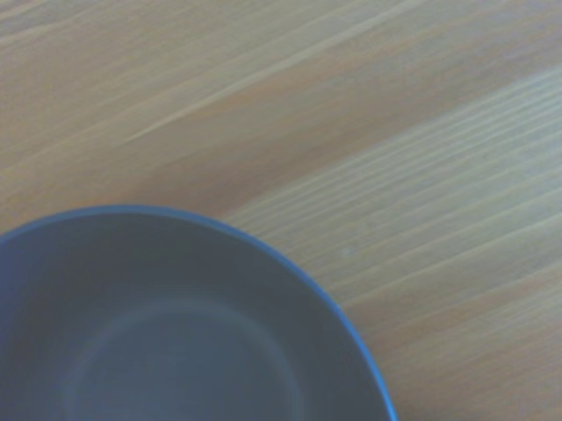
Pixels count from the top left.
**Question:** Estimate the distance from the camera to the spot at (307,256). Roughly is fine.
**Answer:** 17 centimetres

**Question:** Work out how far the spot at (262,200) is from the camera's viewpoint. Roughly is fine.
**Answer:** 17 centimetres

**Question:** please estimate depth for the spot at (232,21)
Roughly is fine.
**Answer:** 18 centimetres

**Question:** Compute the depth of the spot at (39,189) in camera coordinates. Roughly is fine.
**Answer:** 18 centimetres

